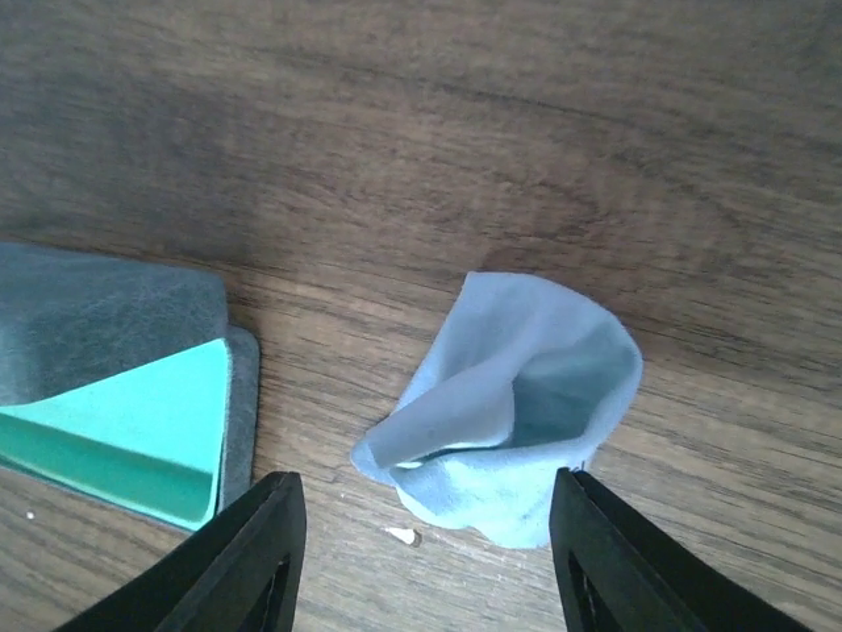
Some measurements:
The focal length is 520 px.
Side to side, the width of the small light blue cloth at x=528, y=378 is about 1.8 in.
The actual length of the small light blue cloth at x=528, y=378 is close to 2.5 in.
